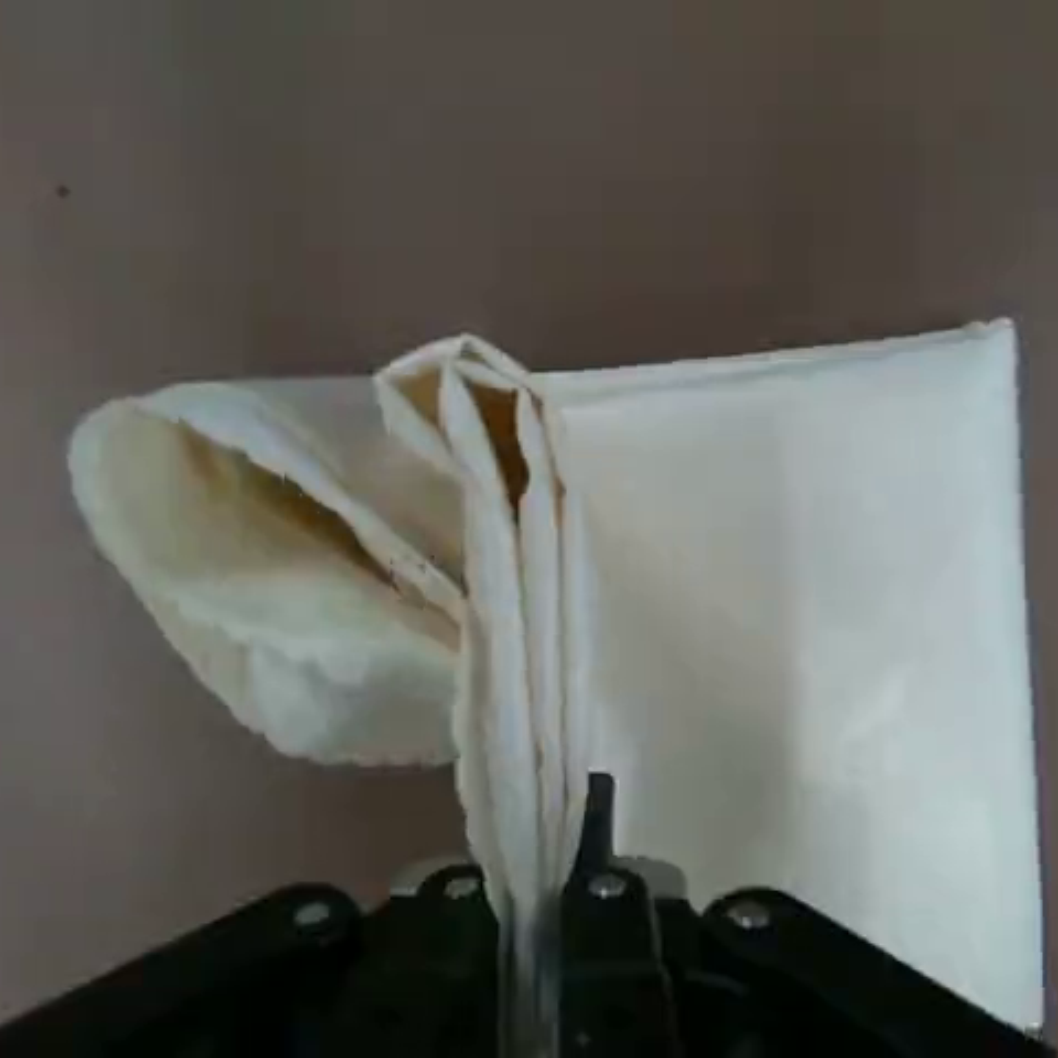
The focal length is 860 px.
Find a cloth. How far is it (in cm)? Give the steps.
Location: (721, 583)
Edge pixels: (221, 697), (1027, 674)
Size in pixels = sqrt((1027 - 221)^2 + (697 - 674)^2) = 806 px
Actual size: about 25.2 cm
Distance from the camera = focal length * actual size / size in pixels = 860 * 25.2 / 806 = 26.9 cm
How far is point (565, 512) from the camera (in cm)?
15.0
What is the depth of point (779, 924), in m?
0.101
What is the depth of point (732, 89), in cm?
26.9
